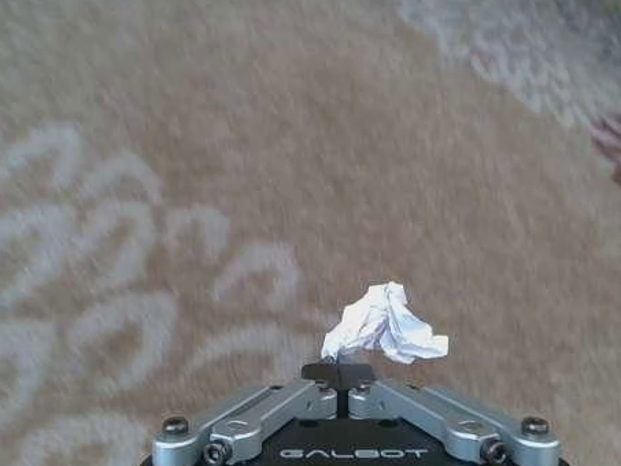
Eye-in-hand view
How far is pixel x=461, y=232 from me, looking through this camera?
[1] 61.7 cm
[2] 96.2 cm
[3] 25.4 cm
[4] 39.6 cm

4

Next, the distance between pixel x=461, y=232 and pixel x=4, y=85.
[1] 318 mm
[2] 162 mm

1

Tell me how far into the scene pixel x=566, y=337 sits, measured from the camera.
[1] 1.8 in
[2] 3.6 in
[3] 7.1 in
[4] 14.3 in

4

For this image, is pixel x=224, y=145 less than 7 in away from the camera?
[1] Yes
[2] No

2

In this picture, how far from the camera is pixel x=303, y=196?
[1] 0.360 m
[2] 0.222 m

1

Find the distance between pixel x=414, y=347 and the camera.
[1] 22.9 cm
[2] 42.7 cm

1

